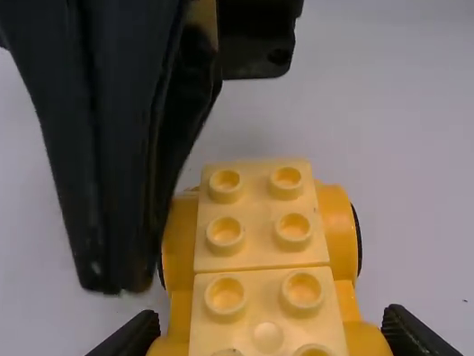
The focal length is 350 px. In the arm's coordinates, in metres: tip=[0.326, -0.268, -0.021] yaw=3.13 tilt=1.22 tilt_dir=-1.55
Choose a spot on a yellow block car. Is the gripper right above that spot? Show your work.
Yellow block car: pixel (262, 215)
Where the gripper would land: (271, 328)
Error right in the picture ≈ 0.001 m
Error up in the picture ≈ 0.018 m
Picture right, in the arm's axes = (cos(yaw), sin(yaw)) = (cos(3.13), sin(3.13)) = (-1.000, 0.012)
Picture up, in the arm's axes = (-sin(yaw), cos(yaw)) = (-0.012, -1.000)
Move = error right × picture right + error up × picture up = 0.001 × (-1.000, 0.012) + 0.018 × (-0.012, -1.000) = (-0.001, -0.018) m
Goal = tip + move = (0.326, -0.268) + (-0.001, -0.018) = (0.325, -0.286) m
Length of the move = √((-0.001)² + (-0.018)²) = 0.018 m
Lined up (within 0.02 m)? 0.018 < 0.02, so yes
